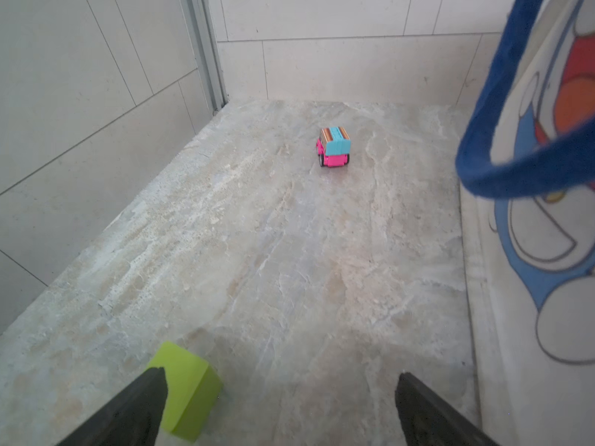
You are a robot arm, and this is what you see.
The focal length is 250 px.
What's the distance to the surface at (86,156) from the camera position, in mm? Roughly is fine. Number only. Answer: 264
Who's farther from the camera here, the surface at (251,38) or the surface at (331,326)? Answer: surface at (251,38)
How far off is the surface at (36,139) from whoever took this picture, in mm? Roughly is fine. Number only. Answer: 220
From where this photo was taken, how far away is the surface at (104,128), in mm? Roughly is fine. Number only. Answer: 280
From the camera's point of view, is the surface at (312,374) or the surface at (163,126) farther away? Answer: surface at (163,126)
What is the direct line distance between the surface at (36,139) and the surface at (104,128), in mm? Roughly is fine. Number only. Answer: 69
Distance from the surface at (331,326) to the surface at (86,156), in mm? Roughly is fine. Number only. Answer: 302
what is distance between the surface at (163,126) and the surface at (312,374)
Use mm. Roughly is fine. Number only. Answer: 371
